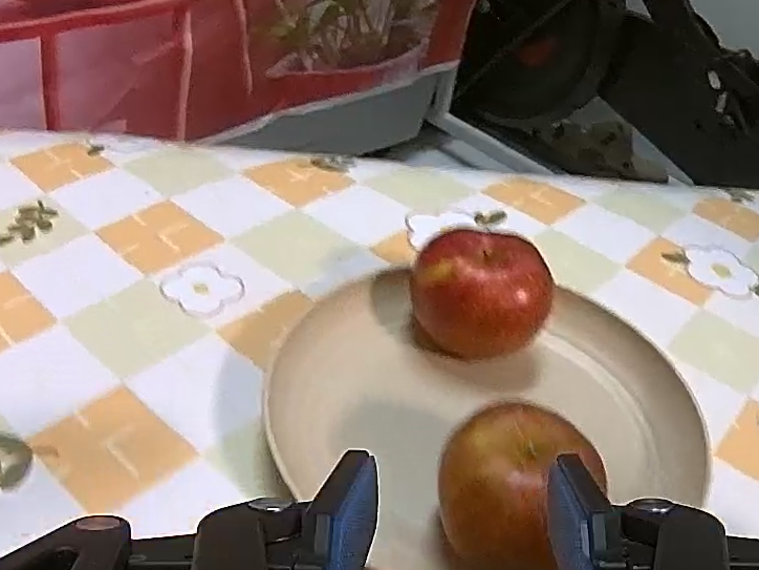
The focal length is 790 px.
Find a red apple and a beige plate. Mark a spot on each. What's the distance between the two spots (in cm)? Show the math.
Red apple: at (482, 293), depth: about 34.7 cm
Beige plate: at (354, 379), depth: about 35.4 cm
Difference across the image: about 7.0 cm
Depth difference = 35.4 - 34.7 = 0.7 cm
Straight-line distance = sqrt(difference across the image^2 + depth difference^2) = sqrt(7.0^2 + 0.7^2) = 7.0 cm
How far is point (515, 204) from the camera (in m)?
0.517
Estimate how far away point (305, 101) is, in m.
1.166
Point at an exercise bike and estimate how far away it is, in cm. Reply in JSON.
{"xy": [558, 38], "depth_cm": 137.7}
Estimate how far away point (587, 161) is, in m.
1.494
